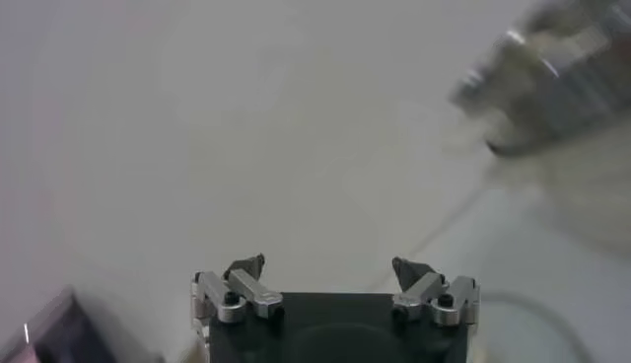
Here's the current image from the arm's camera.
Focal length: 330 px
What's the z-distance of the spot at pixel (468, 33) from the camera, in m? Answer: 0.454
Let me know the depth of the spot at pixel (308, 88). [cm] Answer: 50.5
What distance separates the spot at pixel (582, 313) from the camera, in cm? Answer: 27.9
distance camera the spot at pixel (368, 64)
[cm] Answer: 48.6
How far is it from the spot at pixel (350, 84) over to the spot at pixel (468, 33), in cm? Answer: 17.9
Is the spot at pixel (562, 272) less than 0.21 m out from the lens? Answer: No.
